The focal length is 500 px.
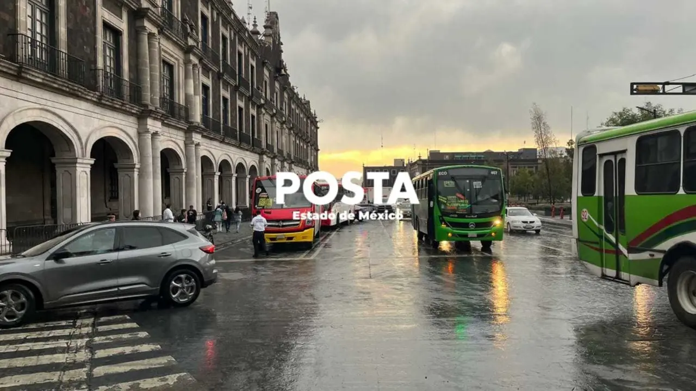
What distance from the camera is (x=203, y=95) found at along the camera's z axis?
3262cm

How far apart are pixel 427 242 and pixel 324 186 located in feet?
18.6

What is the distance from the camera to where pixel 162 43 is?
82.6 ft

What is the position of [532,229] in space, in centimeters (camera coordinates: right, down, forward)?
(987, 185, 2680)

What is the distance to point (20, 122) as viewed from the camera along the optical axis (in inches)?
593

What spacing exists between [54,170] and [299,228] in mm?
10731

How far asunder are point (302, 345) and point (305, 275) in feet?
20.6

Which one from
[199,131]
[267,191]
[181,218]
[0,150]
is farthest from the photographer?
[199,131]

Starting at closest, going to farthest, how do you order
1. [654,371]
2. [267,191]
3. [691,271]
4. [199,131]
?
[654,371] → [691,271] → [267,191] → [199,131]

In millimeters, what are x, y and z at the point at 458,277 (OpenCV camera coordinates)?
(2686, 2009, 12227)

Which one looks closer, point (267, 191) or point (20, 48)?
point (20, 48)

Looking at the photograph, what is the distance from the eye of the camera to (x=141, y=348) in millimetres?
6688

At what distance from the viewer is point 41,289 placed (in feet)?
26.5

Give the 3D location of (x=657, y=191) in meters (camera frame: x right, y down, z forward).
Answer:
(4.84, -0.06, 7.84)

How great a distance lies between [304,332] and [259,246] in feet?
36.7

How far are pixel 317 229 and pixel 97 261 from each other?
15896mm

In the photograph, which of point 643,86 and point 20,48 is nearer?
point 20,48

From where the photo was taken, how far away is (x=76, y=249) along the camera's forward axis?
8.59 meters

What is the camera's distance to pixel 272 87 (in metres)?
54.1

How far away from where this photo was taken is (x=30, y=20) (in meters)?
15.9

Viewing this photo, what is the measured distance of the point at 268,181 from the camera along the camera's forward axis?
2061 centimetres

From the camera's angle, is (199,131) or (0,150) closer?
(0,150)

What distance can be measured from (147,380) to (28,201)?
57.5 feet
